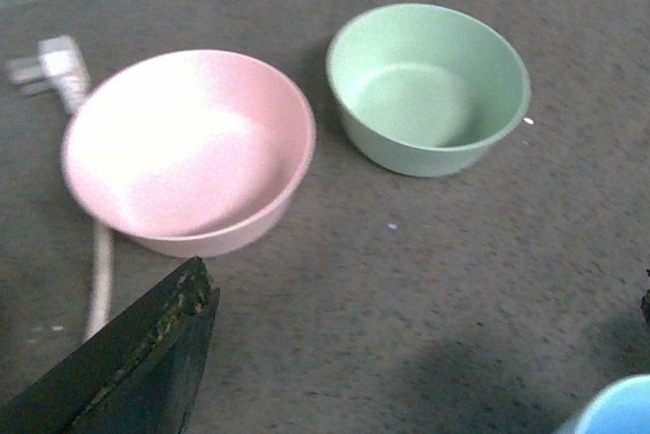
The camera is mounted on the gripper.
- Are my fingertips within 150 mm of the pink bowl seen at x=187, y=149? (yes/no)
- No.
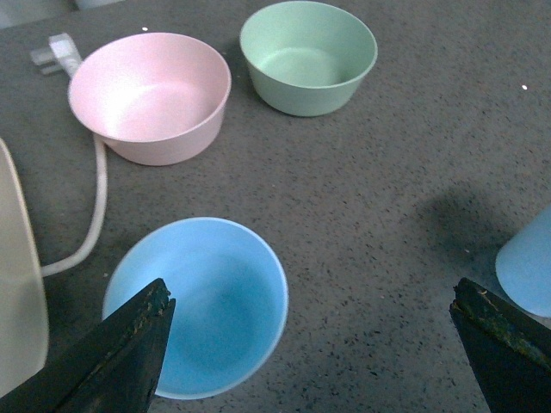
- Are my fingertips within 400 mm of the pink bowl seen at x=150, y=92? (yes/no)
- Yes.
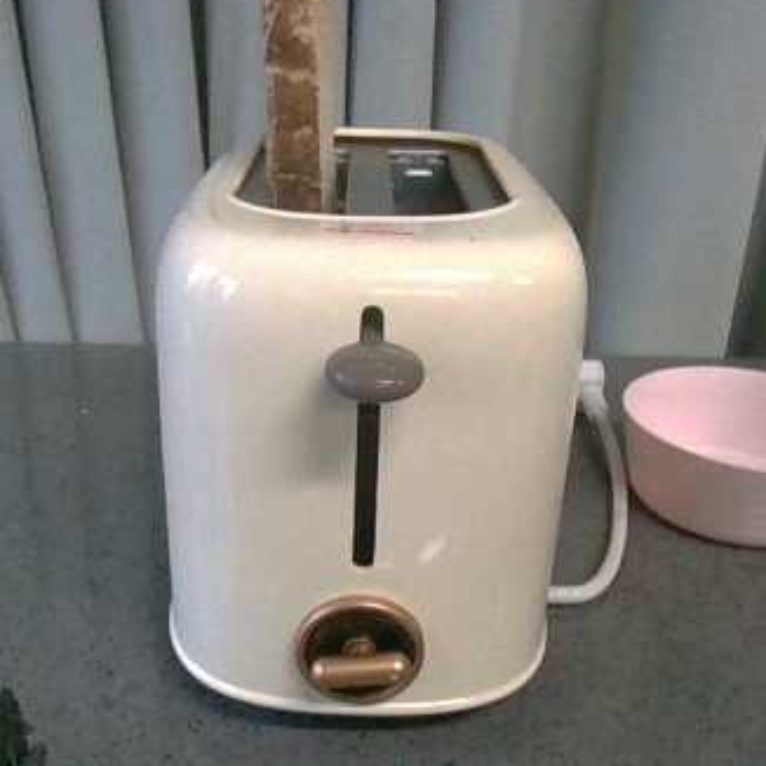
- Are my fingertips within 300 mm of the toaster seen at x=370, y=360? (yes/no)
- Yes.
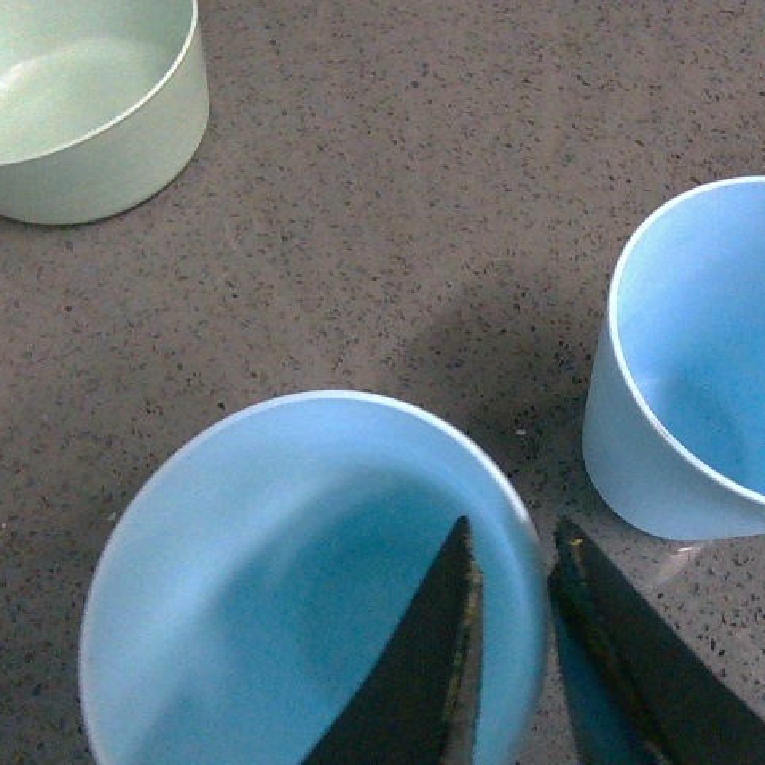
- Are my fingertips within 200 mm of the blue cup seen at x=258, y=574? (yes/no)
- Yes.
